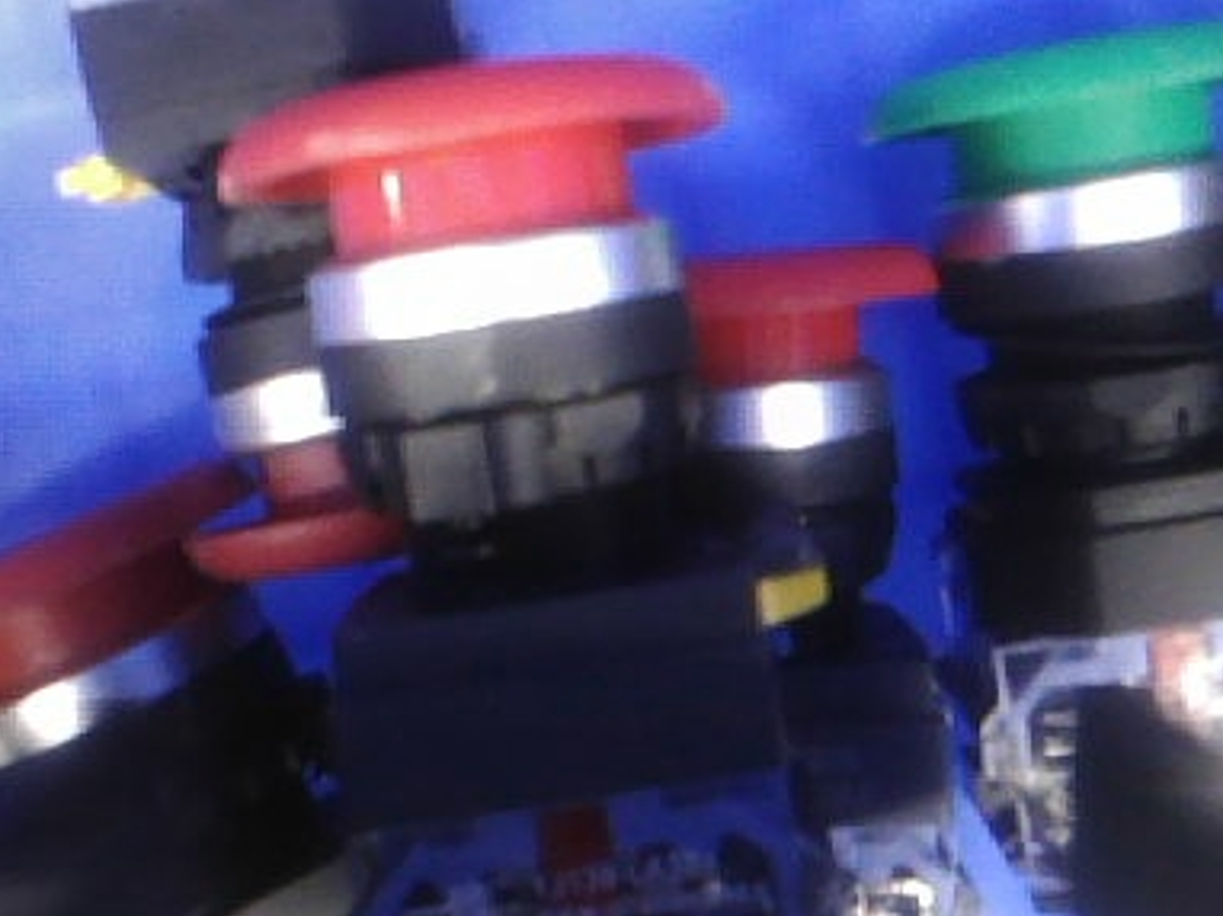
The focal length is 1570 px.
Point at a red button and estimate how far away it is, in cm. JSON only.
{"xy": [485, 148], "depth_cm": 11.0}
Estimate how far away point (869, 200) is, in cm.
17.0
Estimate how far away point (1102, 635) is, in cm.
14.3
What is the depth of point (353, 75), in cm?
14.1
